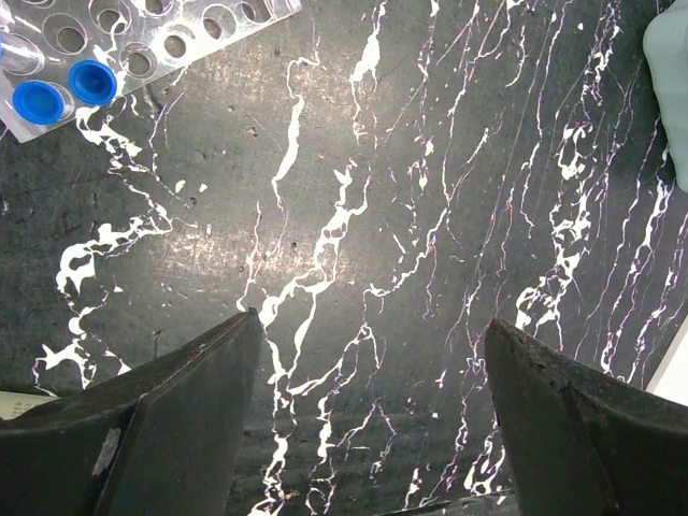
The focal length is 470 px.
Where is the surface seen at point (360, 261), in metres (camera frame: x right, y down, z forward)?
(0.012, 0.003, 0.309)

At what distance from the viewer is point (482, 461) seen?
42.6 cm

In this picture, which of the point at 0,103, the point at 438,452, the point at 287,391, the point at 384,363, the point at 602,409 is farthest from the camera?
the point at 438,452

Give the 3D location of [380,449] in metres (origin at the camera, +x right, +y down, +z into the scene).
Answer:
(0.029, 0.154, 0.369)

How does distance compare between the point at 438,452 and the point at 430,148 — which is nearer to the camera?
the point at 430,148

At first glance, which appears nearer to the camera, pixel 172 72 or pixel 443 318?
pixel 172 72

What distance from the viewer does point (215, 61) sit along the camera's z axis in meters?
0.24

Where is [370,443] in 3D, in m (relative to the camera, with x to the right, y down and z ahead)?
(0.021, 0.146, 0.363)

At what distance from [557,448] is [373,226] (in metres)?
0.23

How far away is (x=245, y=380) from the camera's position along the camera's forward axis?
5.23 inches

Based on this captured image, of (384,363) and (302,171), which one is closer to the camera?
(302,171)

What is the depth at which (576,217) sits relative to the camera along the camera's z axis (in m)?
0.38

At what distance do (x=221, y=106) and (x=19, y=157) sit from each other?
9.5 centimetres

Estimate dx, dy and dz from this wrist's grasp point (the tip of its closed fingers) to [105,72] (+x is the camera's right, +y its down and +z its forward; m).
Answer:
(-0.083, -0.078, 0.002)

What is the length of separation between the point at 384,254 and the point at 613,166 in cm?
22.0

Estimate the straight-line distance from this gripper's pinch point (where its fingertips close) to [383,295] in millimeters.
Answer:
177

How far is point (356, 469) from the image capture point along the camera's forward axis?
366 millimetres

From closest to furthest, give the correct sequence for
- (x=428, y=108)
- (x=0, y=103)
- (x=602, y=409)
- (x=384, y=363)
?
(x=602, y=409) < (x=0, y=103) < (x=428, y=108) < (x=384, y=363)

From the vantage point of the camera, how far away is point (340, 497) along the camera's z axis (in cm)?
36.9

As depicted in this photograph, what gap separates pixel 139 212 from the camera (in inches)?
9.83

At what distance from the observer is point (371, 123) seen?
0.28m

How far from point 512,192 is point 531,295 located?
96 mm

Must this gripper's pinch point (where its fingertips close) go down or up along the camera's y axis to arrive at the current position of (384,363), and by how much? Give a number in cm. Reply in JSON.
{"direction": "down", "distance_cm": 6.0}

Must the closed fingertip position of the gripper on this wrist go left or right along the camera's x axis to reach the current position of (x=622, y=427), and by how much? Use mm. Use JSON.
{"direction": "right", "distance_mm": 30}

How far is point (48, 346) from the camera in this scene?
25.4cm

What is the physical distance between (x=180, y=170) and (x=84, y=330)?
0.330ft

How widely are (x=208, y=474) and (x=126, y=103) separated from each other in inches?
7.60
